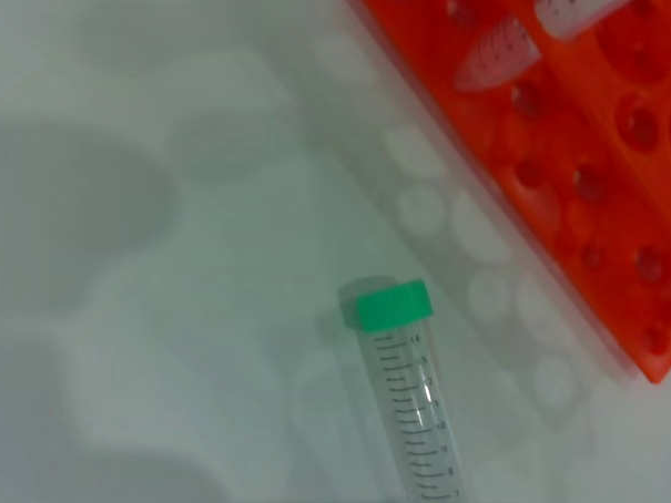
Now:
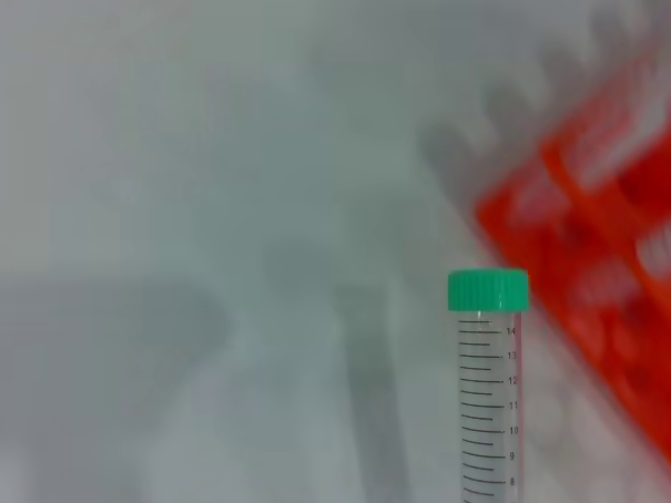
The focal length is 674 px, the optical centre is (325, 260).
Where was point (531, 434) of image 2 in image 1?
[410, 237]
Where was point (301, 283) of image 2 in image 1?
[130, 56]
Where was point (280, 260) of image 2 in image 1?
[99, 26]
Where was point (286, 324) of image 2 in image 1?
[113, 108]
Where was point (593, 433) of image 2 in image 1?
[477, 234]
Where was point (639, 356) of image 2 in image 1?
[530, 148]
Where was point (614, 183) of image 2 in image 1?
out of view
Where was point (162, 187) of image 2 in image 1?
out of view
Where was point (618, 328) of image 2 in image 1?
[509, 117]
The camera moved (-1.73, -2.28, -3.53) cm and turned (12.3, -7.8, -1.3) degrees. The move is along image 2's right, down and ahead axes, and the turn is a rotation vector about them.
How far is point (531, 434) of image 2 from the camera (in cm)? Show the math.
Match in image 1: (410, 237)
Lens distortion: small
Corrected for the turn = (410, 237) rotated by (-12.3, 7.8, 1.3) degrees = (507, 388)
Shift in y = 388 − 434 = -46 px
Pixels from centre = 388 − 260 = 128 px
Depth = (focal length × move down − pixels from centre × move ahead) ÷ shift = (674 × (-2.28) − 128 × (-3.53)) ÷ (-46) = (-1536.72 − (-451.84)) ÷ (-46) = -1084.88 ÷ (-46) = 23.6 cm
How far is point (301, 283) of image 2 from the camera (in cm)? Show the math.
Match in image 1: (130, 56)
Lens distortion: small
Corrected for the turn = (130, 56) rotated by (-12.3, 7.8, 1.3) degrees = (235, 207)
Shift in y = 207 − 283 = -76 px
Pixels from centre = 207 − 260 = -53 px
Depth = (focal length × move down − pixels from centre × move ahead) ÷ shift = (674 × (-2.28) − (-53) × (-3.53)) ÷ (-76) = (-1536.72 − 187.09) ÷ (-76) = -1723.81 ÷ (-76) = 22.7 cm
